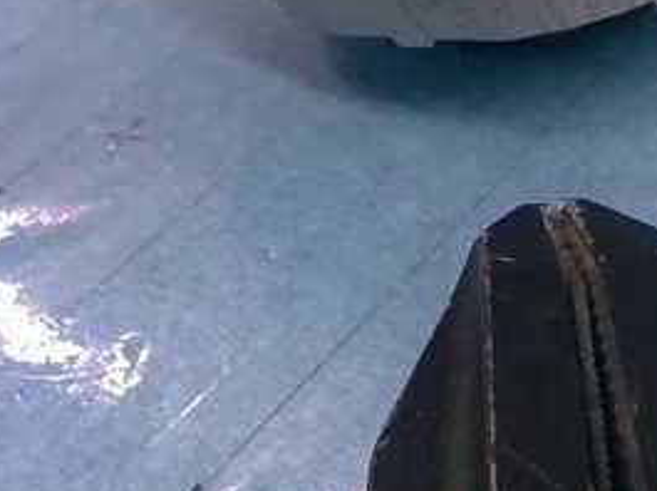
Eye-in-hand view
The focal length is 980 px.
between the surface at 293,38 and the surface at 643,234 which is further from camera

The surface at 293,38

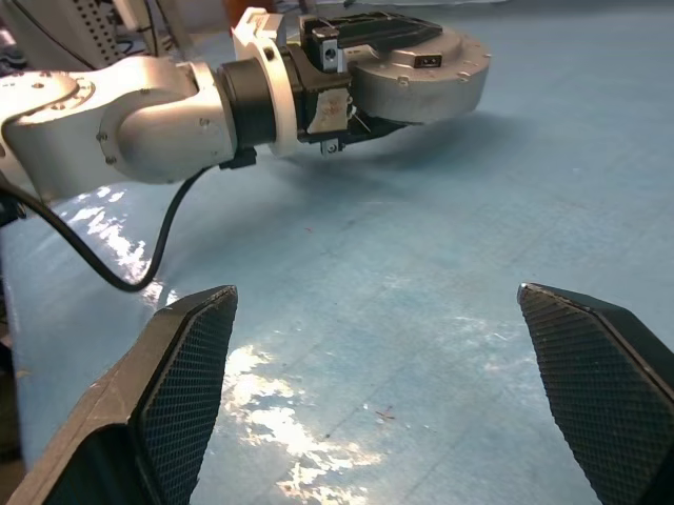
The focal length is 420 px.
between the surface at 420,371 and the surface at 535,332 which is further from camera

The surface at 420,371

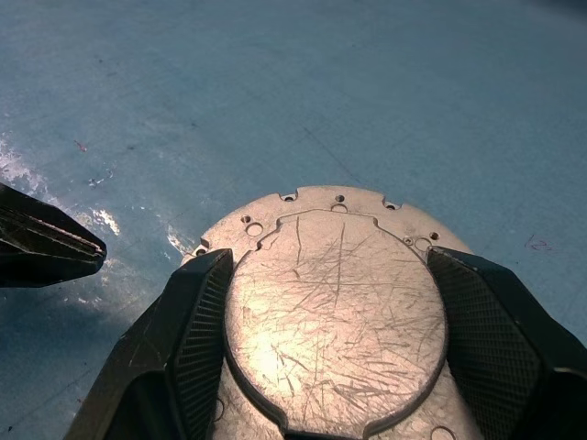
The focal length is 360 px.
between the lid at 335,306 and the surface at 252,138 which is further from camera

The surface at 252,138

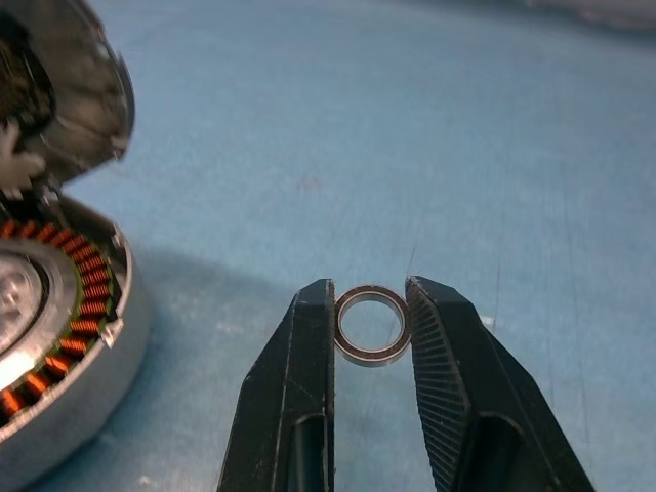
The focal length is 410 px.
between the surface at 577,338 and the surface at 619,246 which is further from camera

The surface at 619,246

